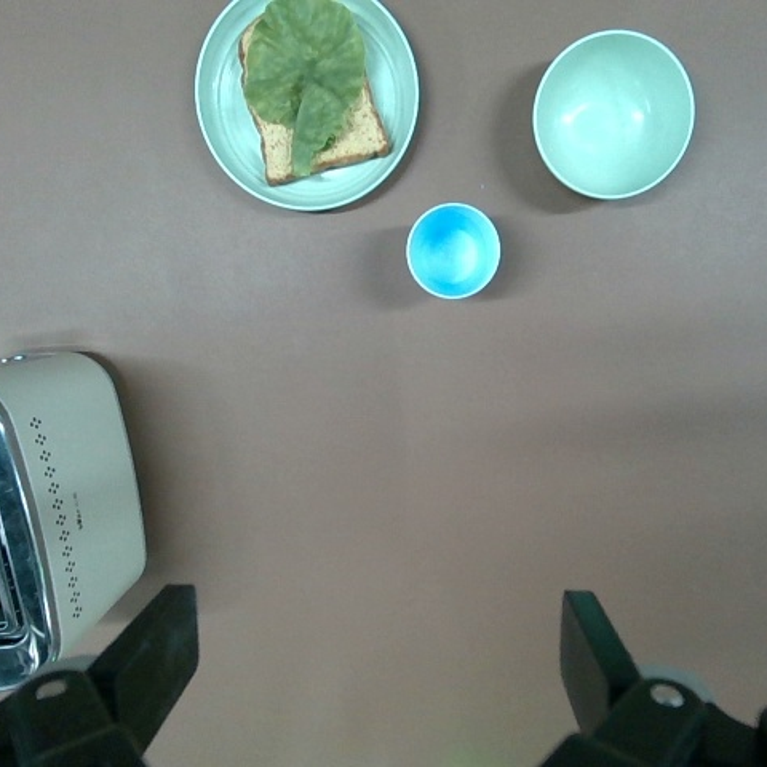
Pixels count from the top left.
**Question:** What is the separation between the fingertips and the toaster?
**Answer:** around 40.2 cm

